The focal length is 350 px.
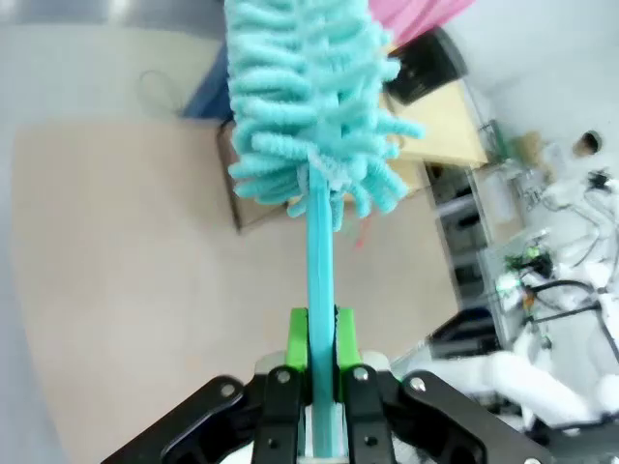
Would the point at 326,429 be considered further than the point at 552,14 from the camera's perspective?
No

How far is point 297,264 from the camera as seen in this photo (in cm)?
73.3

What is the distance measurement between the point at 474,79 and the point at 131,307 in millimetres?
3195

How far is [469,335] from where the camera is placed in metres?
2.157

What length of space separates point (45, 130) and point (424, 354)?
1.279m

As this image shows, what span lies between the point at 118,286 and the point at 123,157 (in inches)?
8.66

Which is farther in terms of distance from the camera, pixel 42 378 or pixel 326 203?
pixel 42 378

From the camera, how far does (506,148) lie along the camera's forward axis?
6.708 feet

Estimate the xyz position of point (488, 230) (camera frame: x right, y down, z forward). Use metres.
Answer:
(1.048, -0.039, 1.882)

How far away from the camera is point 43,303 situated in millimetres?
397

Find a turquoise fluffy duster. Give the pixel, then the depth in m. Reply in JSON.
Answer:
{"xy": [310, 106], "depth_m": 0.132}

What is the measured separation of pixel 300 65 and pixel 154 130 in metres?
0.544

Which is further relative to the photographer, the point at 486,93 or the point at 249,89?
the point at 486,93

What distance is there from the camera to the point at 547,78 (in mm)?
2677

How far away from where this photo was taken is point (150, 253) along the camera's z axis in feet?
1.746

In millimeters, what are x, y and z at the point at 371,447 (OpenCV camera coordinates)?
(15, 53, 76)

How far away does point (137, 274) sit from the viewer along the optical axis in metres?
0.510

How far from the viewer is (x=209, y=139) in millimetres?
657
